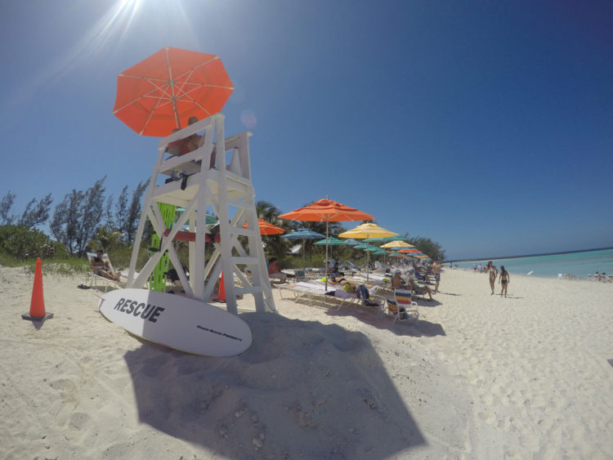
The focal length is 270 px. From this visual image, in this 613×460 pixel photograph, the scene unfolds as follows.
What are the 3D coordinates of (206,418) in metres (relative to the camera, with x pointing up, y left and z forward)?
(-1.51, 0.80, 2.18)

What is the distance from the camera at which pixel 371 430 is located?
2.30m

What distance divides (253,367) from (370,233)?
7.66 m

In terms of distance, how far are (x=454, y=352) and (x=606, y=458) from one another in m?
2.23

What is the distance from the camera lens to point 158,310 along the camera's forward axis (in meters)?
3.32

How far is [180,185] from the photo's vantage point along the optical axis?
381 cm

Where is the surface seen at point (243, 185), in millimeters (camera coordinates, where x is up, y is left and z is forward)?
(678, 956, 4105)

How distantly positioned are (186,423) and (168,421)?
0.51ft

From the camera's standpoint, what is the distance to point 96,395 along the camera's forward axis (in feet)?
7.63

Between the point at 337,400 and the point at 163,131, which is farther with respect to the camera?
the point at 163,131

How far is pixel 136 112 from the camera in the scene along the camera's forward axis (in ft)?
14.6

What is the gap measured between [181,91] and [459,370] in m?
6.00

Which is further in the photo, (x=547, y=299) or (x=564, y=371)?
(x=547, y=299)

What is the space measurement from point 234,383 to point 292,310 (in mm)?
4452

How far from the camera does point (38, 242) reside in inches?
495

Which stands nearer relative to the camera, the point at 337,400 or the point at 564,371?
the point at 337,400

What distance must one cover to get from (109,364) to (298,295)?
645 cm

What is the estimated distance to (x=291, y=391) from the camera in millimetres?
2490

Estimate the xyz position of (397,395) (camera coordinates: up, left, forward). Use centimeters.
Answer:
(-175, -96, 286)

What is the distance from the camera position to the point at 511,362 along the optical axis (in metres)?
4.29

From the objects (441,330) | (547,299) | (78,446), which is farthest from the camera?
(547,299)

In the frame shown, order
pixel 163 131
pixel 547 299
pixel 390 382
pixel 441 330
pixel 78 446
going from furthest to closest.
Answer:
pixel 547 299, pixel 441 330, pixel 163 131, pixel 390 382, pixel 78 446

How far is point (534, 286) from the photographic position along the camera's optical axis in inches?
637
